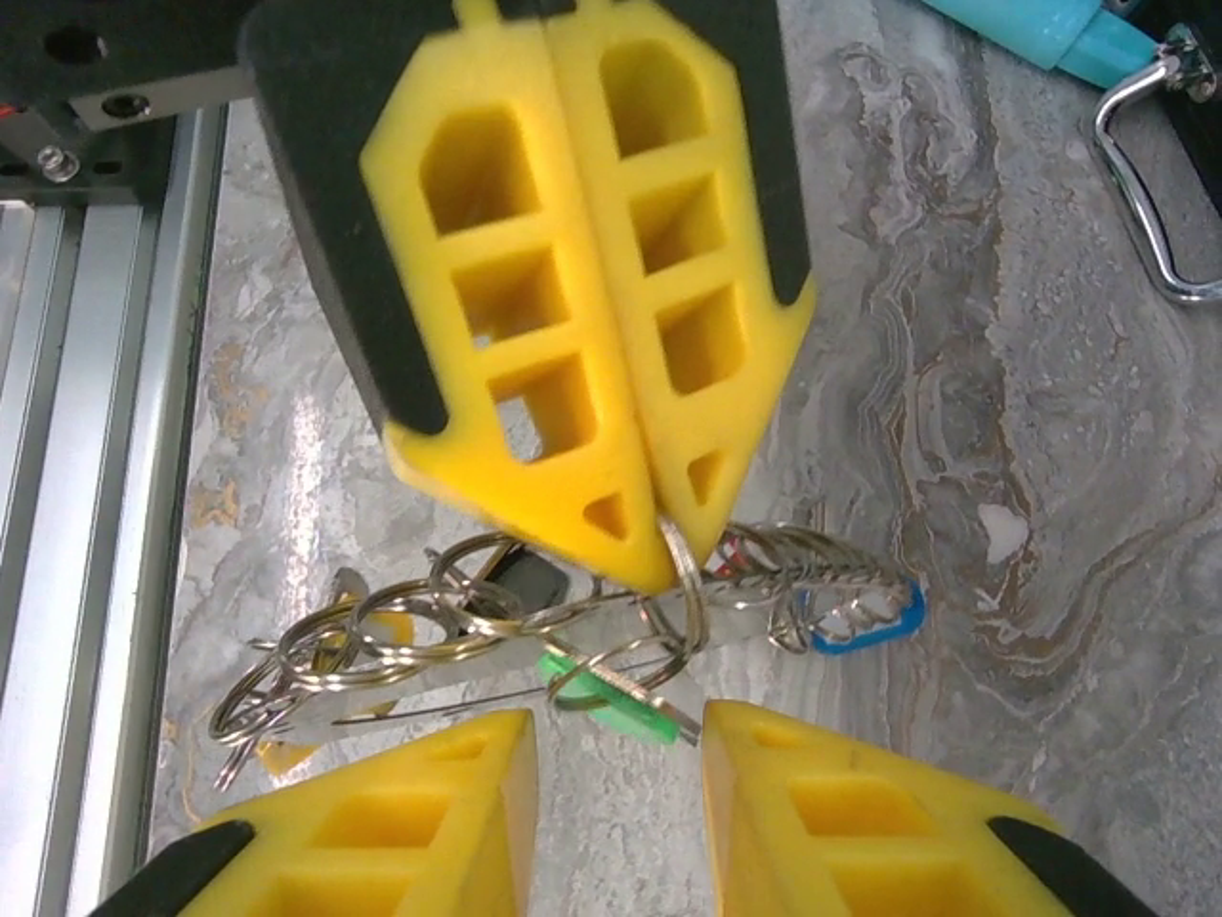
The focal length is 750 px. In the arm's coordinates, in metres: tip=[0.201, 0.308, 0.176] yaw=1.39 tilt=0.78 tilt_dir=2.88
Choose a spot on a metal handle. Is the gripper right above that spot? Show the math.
Metal handle: at (1180, 67)
Spot straight below the gripper: (585, 730)
Gap right in the picture ≈ 0.243 m
Gap up in the picture ≈ 0.249 m
Picture right, in the arm's axes = (cos(yaw), sin(yaw)) = (cos(1.39), sin(1.39)) = (0.180, 0.984)
Picture up, in the arm's axes = (-sin(yaw), cos(yaw)) = (-0.984, 0.180)
Move = gap right × picture right + gap up × picture up = 0.243 × (0.180, 0.984) + 0.249 × (-0.984, 0.180) = (-0.201, 0.284) m
Goal = tip + move = (0.201, 0.308) + (-0.201, 0.284) = (0.000, 0.592) m
Distance to move = √((-0.201)² + 0.284²) = 0.348 m
Lined up (within 0.02 m)? 0.348 ≥ 0.02, so no
